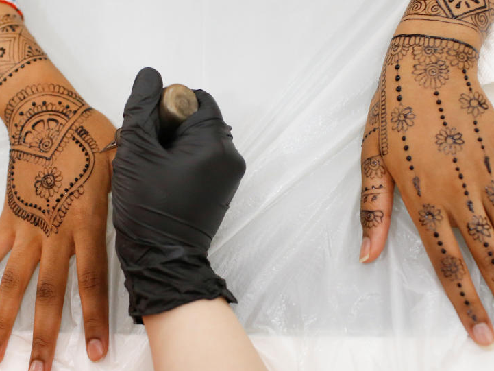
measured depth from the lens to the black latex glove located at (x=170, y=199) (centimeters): 28.3
